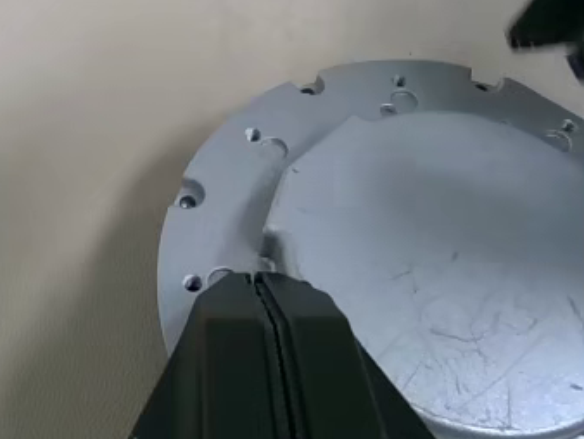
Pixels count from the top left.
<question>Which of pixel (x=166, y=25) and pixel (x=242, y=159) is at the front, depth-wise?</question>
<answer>Pixel (x=242, y=159)</answer>
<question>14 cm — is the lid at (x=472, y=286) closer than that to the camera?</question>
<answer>Yep</answer>
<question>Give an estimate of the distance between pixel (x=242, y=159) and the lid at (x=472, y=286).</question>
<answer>Approximately 4.5 cm</answer>
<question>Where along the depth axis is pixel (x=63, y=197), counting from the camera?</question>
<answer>Approximately 13.7 cm</answer>
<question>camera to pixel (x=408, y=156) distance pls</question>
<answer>Approximately 12.1 cm</answer>
